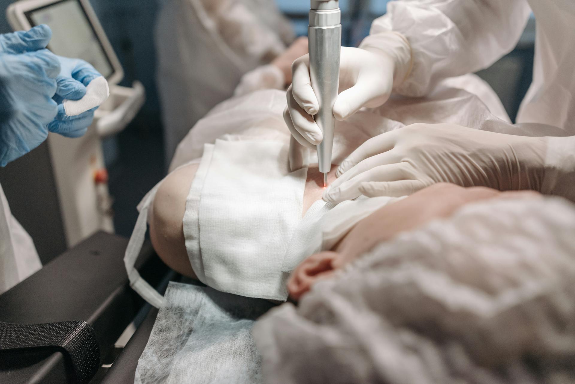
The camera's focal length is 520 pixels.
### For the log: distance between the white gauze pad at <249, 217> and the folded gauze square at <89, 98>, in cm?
26.1 centimetres

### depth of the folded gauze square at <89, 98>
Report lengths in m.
0.637 metres

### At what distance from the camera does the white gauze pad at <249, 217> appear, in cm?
54.5 centimetres

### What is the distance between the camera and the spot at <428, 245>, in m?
0.370 metres

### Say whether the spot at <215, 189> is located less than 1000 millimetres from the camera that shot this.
yes

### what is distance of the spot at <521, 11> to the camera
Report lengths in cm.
71.2 centimetres

